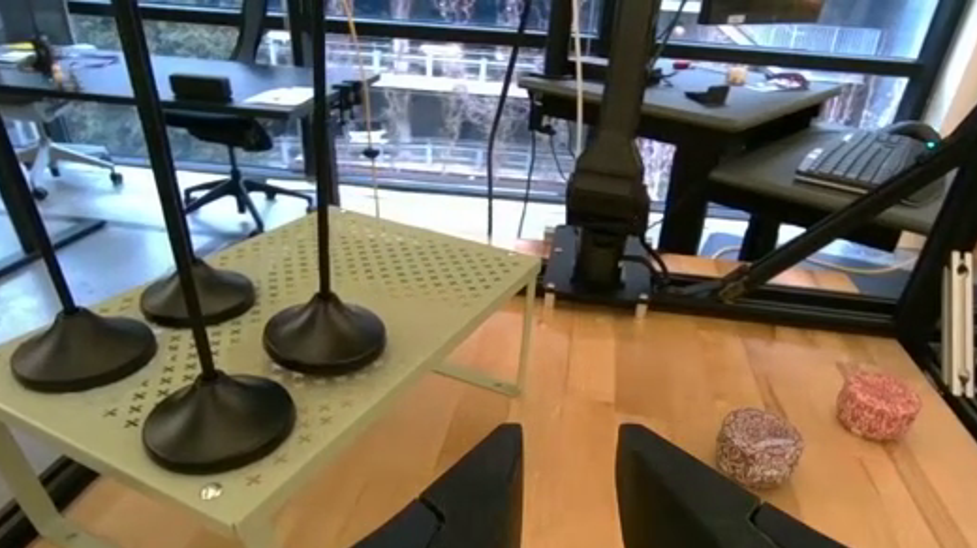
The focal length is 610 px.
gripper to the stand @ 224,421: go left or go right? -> Left
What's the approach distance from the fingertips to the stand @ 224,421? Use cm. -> 15.5 centimeters
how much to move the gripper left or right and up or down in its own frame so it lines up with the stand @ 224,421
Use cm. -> Left: 14.4 centimeters and down: 7.4 centimeters
